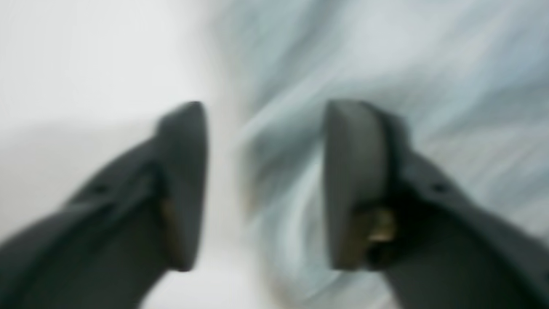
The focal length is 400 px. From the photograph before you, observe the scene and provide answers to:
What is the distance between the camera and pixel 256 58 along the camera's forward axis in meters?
0.183

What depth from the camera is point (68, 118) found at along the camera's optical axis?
0.714 ft

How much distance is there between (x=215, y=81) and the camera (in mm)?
190

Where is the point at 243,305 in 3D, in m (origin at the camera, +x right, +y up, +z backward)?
(-0.017, -0.084, -0.220)

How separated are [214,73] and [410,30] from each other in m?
0.090

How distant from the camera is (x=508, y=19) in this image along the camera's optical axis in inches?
6.09

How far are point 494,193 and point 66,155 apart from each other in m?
0.221

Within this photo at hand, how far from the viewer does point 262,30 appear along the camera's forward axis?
179 mm

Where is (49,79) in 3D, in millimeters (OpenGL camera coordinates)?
(-122, 41, -215)

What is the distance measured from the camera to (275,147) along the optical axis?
192mm

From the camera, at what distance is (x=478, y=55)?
16.1 centimetres

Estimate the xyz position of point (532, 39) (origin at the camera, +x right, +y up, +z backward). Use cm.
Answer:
(10.2, 4.5, -15.5)

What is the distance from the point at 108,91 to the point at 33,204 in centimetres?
9.3

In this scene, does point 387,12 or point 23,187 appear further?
point 23,187

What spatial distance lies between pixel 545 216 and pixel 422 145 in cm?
6.0

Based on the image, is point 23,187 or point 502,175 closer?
point 502,175

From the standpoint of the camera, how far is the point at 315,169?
190 mm

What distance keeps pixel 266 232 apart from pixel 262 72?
0.081 meters

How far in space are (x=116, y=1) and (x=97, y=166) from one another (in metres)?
0.089

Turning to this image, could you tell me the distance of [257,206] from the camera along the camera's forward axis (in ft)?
0.665

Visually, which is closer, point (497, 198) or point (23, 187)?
point (497, 198)
